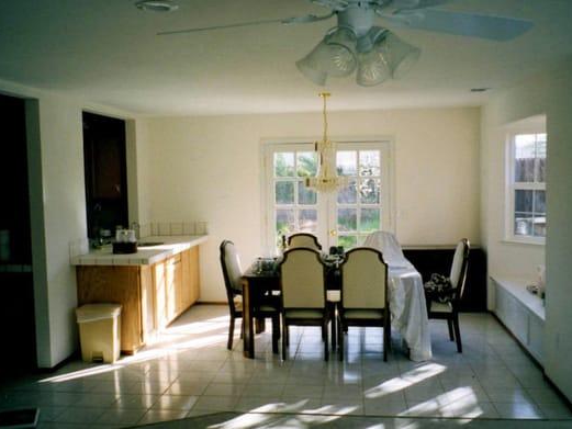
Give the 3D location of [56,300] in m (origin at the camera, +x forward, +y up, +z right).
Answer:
(4.77, -0.77, -2.06)

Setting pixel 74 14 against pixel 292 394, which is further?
pixel 292 394

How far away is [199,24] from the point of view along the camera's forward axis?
2.67 m

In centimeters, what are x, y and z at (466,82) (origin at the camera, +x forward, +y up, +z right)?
(475, 115, 158)

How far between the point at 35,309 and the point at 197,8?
11.1 feet

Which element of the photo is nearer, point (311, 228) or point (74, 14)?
point (74, 14)

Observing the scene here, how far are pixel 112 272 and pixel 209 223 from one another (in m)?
2.12

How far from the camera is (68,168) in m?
4.99

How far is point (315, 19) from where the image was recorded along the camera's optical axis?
1898 mm

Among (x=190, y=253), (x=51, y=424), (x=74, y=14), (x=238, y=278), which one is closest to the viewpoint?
(x=74, y=14)

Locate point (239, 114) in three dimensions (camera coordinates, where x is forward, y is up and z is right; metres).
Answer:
(6.87, 1.28, -0.59)

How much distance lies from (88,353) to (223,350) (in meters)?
1.26

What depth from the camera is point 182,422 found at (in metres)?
3.68

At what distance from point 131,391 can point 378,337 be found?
254cm

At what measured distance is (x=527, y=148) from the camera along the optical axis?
5994 mm

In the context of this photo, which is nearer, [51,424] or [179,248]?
[51,424]

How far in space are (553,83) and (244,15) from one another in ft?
8.95

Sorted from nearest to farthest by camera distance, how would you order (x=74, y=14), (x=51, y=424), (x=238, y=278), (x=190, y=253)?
(x=74, y=14), (x=51, y=424), (x=238, y=278), (x=190, y=253)

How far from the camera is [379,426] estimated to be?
3590 millimetres

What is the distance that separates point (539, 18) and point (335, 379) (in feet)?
9.95

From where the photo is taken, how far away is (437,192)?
6718mm

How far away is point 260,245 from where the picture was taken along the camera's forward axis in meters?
6.98

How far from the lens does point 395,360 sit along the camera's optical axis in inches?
191
